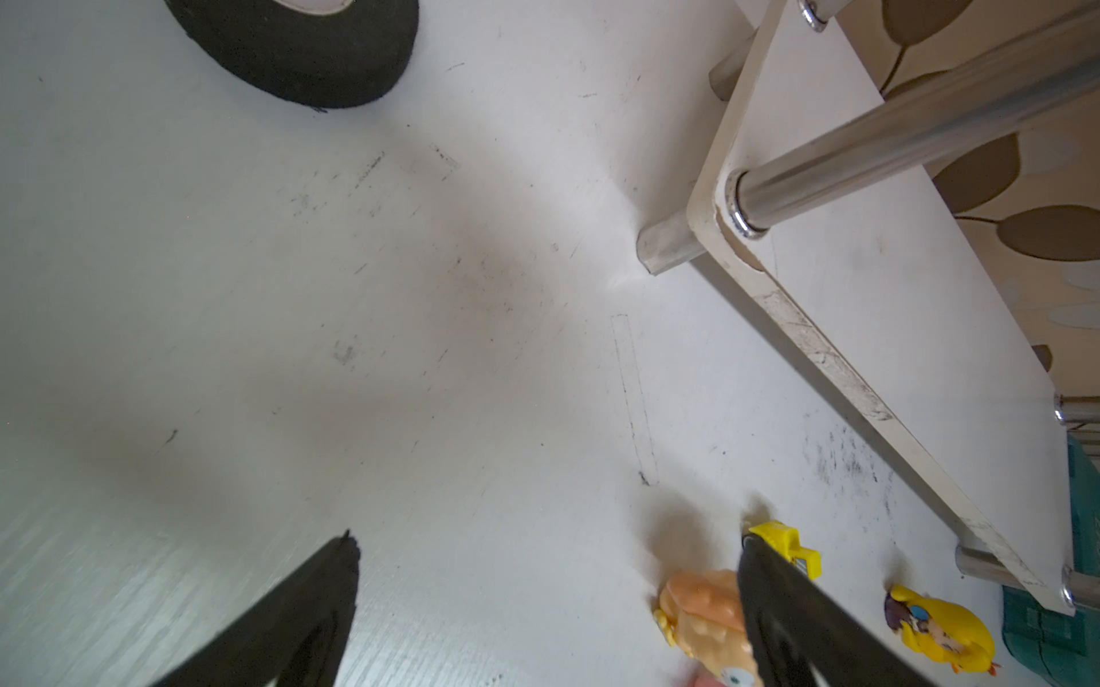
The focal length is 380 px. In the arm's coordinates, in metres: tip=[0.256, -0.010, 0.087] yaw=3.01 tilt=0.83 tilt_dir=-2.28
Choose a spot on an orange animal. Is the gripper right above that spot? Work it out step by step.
Orange animal: at (700, 620)
Going straight down, the gripper lands at: (454, 503)
Error right in the picture ≈ 0.101 m
Error up in the picture ≈ -0.049 m
Picture right, in the arm's axes = (cos(yaw), sin(yaw)) = (cos(3.01), sin(3.01)) = (-0.991, 0.131)
Picture up, in the arm's axes = (-sin(yaw), cos(yaw)) = (-0.131, -0.991)
Move = error right × picture right + error up × picture up = 0.101 × (-0.991, 0.131) + (-0.049) × (-0.131, -0.991) = (-0.094, 0.062) m
New position = tip + move = (0.256, -0.010) + (-0.094, 0.062) = (0.162, 0.052) m
Length of the move = √((-0.094)² + 0.062²) = 0.113 m
Lined up (within 0.02 m)? 0.113 ≥ 0.02, so no
